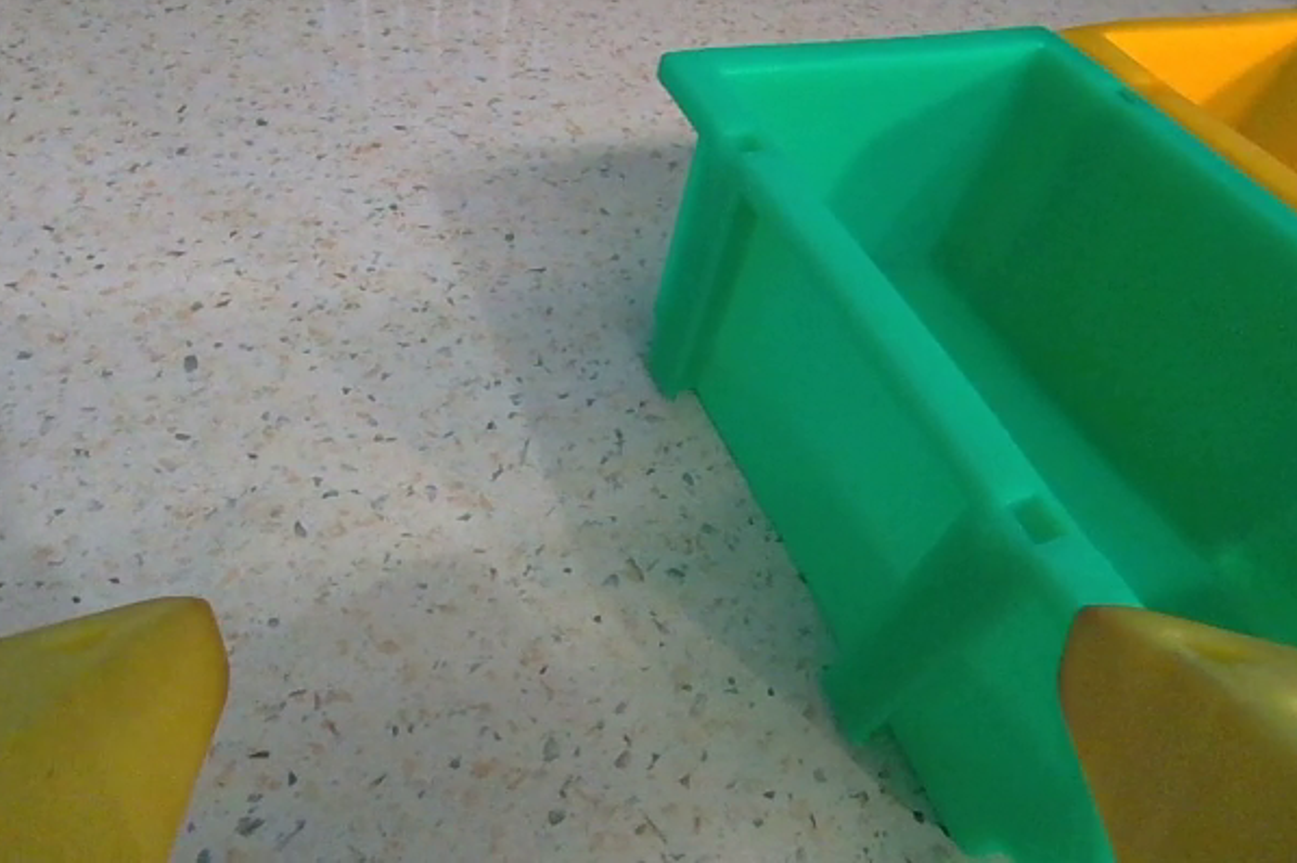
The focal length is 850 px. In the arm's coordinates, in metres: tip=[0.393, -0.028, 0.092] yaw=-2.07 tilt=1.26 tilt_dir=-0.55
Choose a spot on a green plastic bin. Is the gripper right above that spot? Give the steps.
Green plastic bin: at (990, 330)
Going straight down, the gripper lands at: (567, 849)
Error right in the image ≈ 0.117 m
Error up in the image ≈ 0.141 m
Image right, in the arm's axes = (cos(yaw), sin(yaw)) = (cos(-2.07), sin(-2.07)) = (-0.479, -0.878)
Image up, in the arm's axes = (-sin(yaw), cos(yaw)) = (0.878, -0.479)
Move = error right · image right + error up · image up = 0.117 · (-0.479, -0.878) + 0.141 · (0.878, -0.479) = (0.068, -0.170) m
New position = tip + move = (0.393, -0.028) + (0.068, -0.170) = (0.461, -0.198) m
Length of the move = √(0.068² + (-0.170)²) = 0.183 m
Lined up (within 0.02 m)? 0.183 ≥ 0.02, so no
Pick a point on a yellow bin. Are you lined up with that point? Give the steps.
Yellow bin: at (1237, 76)
Going straight down, the gripper lands at: (567, 849)
Error right in the image ≈ 0.195 m
Error up in the image ≈ 0.211 m
Image right, in the arm's axes = (cos(yaw), sin(yaw)) = (cos(-2.07), sin(-2.07)) = (-0.479, -0.878)
Image up, in the arm's axes = (-sin(yaw), cos(yaw)) = (0.878, -0.479)
Move = error right · image right + error up · image up = 0.195 · (-0.479, -0.878) + 0.211 · (0.878, -0.479) = (0.092, -0.272) m
New position = tip + move = (0.393, -0.028) + (0.092, -0.272) = (0.485, -0.300) m
Length of the move = √(0.092² + (-0.272)²) = 0.287 m
Lined up (within 0.02 m)? 0.287 ≥ 0.02, so no
